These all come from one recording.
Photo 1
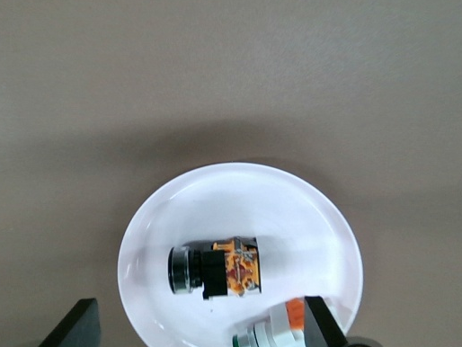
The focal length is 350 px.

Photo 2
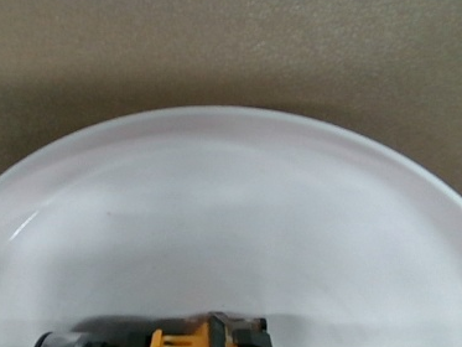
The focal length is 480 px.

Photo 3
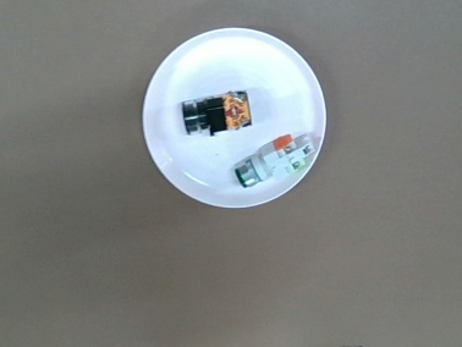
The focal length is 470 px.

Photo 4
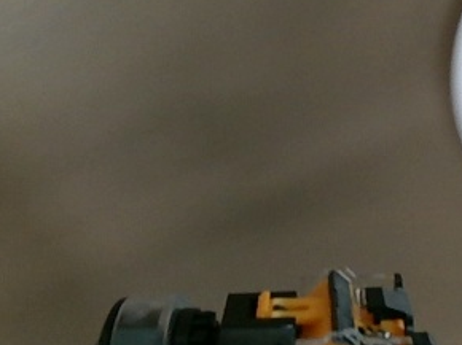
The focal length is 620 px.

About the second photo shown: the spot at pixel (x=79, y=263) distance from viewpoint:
14.3 centimetres.
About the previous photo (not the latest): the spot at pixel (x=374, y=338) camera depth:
58.6 centimetres.
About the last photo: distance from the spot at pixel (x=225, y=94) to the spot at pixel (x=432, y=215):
12.6 centimetres.
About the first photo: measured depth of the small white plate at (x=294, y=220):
27.6 centimetres.
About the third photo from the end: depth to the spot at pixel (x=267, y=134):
13.4 centimetres.
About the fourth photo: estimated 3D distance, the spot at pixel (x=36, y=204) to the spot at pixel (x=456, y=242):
23.5 centimetres.
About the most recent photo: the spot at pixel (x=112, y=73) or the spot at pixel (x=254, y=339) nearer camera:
The spot at pixel (x=254, y=339).
